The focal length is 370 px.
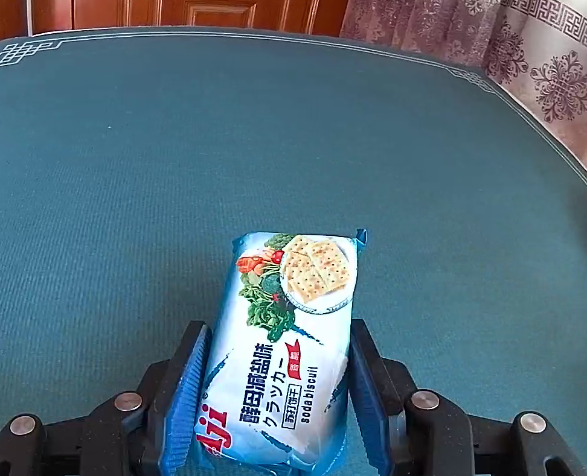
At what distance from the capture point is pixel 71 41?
12.60 inches

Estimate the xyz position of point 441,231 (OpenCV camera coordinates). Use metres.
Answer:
(0.093, -0.004, 0.222)

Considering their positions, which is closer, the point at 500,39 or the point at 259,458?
the point at 259,458

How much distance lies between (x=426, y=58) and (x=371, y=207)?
1.358 feet

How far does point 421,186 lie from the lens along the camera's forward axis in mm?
252

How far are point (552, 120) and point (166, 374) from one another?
2.292ft

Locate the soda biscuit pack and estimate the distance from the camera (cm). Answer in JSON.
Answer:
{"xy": [287, 346], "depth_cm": 9.6}

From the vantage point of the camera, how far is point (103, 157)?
0.20 m

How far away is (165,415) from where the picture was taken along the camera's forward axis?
0.230ft

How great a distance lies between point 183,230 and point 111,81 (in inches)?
7.38

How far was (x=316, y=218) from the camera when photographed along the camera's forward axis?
20.5cm

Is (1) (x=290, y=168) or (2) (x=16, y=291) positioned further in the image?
(1) (x=290, y=168)

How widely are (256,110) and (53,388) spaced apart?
0.767 ft

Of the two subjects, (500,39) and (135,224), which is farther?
(500,39)

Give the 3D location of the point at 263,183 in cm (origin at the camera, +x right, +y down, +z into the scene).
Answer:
(-1.8, -3.2, 21.6)

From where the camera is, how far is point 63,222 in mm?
164

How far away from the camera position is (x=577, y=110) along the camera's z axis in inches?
18.57

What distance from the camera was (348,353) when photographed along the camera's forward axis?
0.327 feet
